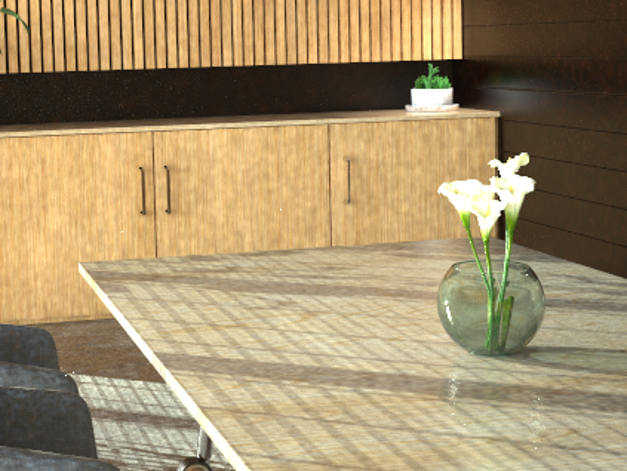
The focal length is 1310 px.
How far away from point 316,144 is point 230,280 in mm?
4165

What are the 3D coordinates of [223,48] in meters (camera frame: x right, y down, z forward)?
(-0.64, -1.34, 9.29)

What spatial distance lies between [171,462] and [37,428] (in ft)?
6.99

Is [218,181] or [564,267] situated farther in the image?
[218,181]

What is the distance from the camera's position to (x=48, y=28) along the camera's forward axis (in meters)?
8.89

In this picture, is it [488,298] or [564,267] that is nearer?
[488,298]

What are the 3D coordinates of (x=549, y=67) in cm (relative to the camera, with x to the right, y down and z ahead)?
(151, -109, 857)

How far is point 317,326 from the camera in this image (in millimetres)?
4081

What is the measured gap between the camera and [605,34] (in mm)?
7883

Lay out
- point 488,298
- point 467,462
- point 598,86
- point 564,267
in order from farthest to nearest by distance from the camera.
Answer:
1. point 598,86
2. point 564,267
3. point 488,298
4. point 467,462

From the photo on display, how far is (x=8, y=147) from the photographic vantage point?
27.3 ft

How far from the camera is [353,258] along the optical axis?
5325 millimetres

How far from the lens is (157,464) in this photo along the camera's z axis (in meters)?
5.71

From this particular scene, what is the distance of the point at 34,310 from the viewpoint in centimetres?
852

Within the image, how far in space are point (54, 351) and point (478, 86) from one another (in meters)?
5.74

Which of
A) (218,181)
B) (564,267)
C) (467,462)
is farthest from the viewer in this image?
(218,181)

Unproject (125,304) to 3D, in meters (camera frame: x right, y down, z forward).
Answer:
(-0.64, 0.23, 4.45)

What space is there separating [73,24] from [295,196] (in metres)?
1.94

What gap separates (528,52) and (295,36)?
1.77 metres

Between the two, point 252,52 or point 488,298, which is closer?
point 488,298

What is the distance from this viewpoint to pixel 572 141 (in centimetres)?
836

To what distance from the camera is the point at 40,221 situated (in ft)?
27.7

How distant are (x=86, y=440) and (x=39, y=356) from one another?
2.95 ft
